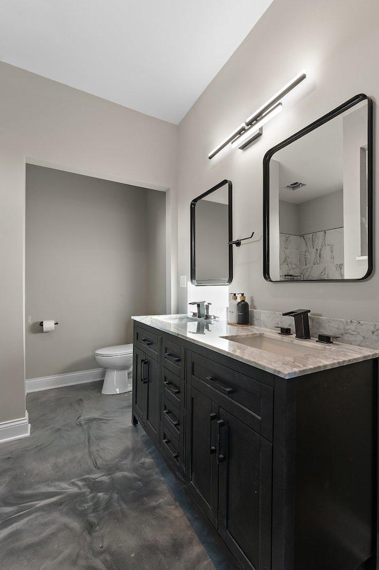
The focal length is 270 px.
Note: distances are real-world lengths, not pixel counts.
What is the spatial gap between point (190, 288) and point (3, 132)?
76.7 inches

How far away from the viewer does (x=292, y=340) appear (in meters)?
1.29

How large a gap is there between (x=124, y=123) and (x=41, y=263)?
5.58 ft

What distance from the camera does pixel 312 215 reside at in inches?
54.2

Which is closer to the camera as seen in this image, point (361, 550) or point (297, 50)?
point (361, 550)

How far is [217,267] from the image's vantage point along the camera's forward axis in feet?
7.03

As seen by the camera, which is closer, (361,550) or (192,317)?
(361,550)

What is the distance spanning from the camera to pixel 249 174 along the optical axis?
1805 millimetres

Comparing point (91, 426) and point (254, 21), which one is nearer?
point (254, 21)

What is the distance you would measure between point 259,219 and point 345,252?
628 mm

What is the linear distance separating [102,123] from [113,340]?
2.37m

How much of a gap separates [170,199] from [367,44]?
6.41 ft

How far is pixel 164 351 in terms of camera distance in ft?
5.36

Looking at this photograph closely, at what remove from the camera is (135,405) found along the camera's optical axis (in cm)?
211

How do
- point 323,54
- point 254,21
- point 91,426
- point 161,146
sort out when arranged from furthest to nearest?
point 161,146 > point 91,426 > point 254,21 > point 323,54

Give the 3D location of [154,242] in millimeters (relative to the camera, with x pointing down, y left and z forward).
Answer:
(-545, 443, 3461)

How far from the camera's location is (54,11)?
173cm

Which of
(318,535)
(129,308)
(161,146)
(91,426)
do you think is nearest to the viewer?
(318,535)

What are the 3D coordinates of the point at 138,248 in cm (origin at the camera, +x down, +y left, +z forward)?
(-48, 68, 361)

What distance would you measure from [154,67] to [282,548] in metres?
2.89

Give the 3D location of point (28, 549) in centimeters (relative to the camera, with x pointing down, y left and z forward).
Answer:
(114, 69, 117)

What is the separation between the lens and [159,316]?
2402mm

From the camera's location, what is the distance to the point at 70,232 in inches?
124
